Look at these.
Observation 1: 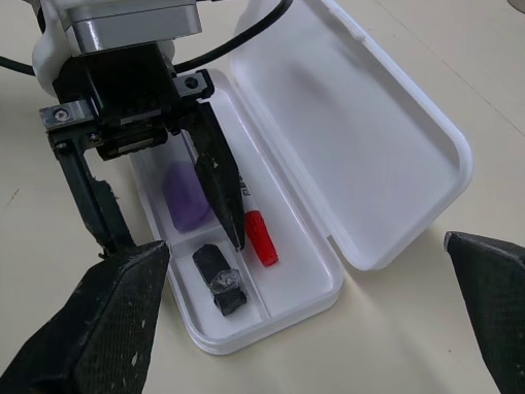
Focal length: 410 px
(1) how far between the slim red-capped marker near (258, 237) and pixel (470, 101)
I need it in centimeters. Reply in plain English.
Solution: About 23 centimeters.
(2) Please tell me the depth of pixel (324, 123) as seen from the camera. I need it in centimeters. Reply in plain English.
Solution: The camera is 24 centimeters from pixel (324, 123).
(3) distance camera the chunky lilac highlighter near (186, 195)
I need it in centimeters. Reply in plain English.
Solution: The chunky lilac highlighter near (186, 195) sits about 25 centimeters away.
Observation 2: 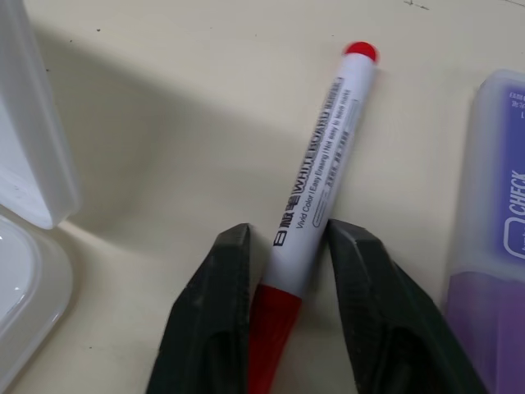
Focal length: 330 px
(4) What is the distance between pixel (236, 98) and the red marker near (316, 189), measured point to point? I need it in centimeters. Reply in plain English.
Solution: Around 5 centimeters.
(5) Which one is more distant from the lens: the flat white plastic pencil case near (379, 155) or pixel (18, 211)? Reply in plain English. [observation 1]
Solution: The farther one is pixel (18, 211).
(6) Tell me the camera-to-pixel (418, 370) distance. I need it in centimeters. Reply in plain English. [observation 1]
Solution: The depth is 21 centimeters.
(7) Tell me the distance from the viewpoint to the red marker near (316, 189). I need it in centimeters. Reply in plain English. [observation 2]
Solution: Roughly 10 centimeters from the viewpoint.
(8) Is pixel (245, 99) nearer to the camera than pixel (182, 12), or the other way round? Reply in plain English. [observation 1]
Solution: Pixel (182, 12) is closer to the camera.
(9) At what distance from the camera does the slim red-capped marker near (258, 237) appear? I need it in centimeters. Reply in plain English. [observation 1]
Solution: Around 24 centimeters.
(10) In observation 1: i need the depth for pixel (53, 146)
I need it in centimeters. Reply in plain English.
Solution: 17 centimeters.
